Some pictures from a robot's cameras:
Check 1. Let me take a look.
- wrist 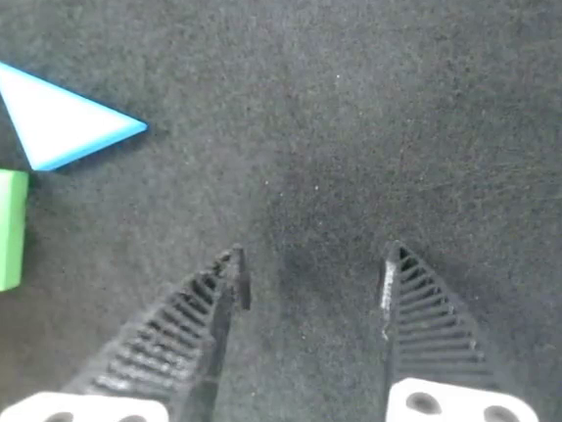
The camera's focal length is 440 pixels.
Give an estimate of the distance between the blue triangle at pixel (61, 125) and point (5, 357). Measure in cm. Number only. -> 7.9
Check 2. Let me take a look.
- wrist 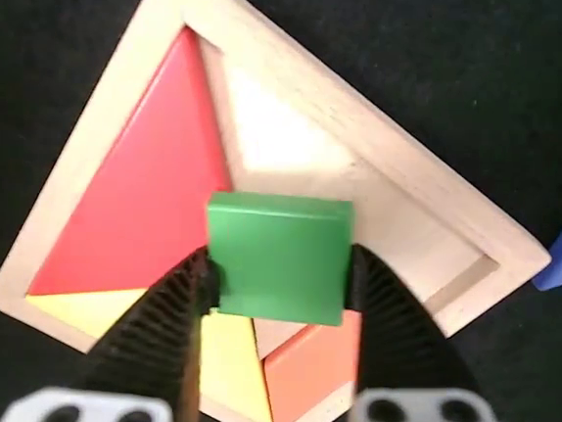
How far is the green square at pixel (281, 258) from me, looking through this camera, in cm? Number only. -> 12.1
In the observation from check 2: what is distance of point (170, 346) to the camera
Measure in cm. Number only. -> 9.2
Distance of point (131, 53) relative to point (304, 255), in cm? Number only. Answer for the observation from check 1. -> 8.0
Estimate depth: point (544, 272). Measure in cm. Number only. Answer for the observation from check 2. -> 13.3
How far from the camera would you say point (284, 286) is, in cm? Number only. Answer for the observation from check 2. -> 12.6
